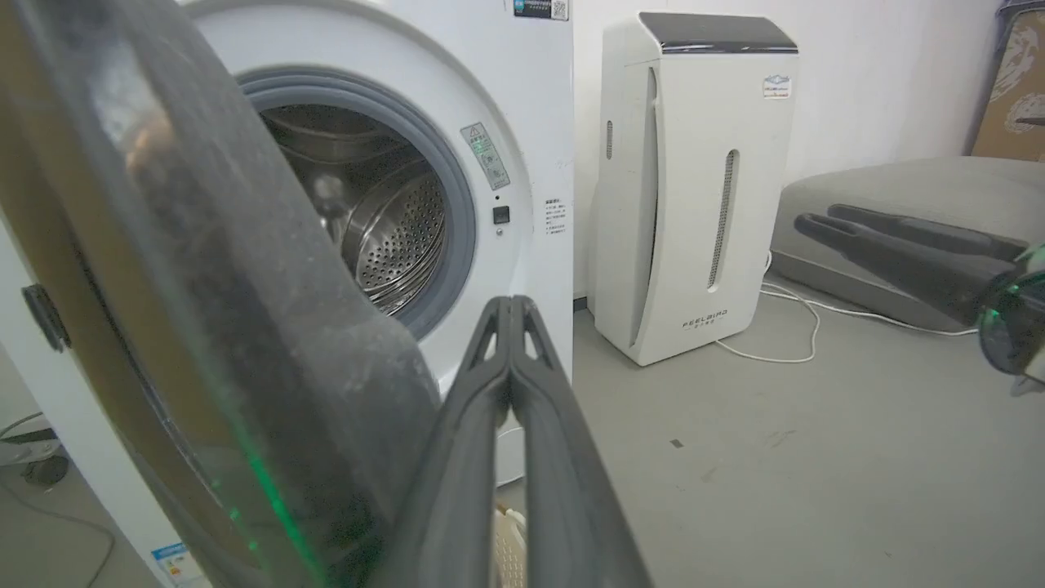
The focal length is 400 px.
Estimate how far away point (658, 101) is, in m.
0.71
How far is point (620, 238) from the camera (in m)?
0.91
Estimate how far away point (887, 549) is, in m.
0.55
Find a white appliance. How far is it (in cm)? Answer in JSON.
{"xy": [698, 68], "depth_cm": 68.9}
